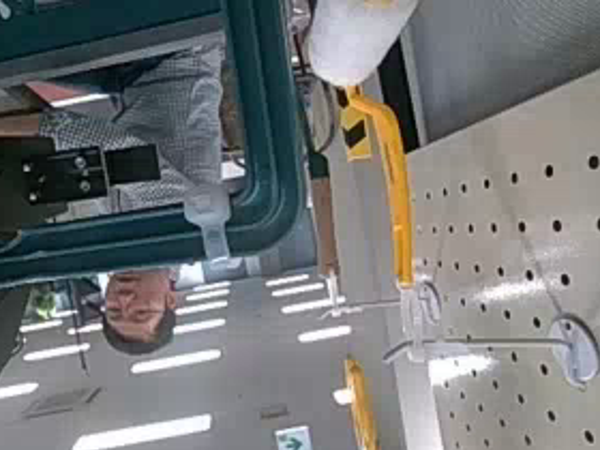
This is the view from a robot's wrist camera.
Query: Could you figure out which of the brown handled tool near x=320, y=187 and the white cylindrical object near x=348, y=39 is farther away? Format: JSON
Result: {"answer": "brown handled tool"}
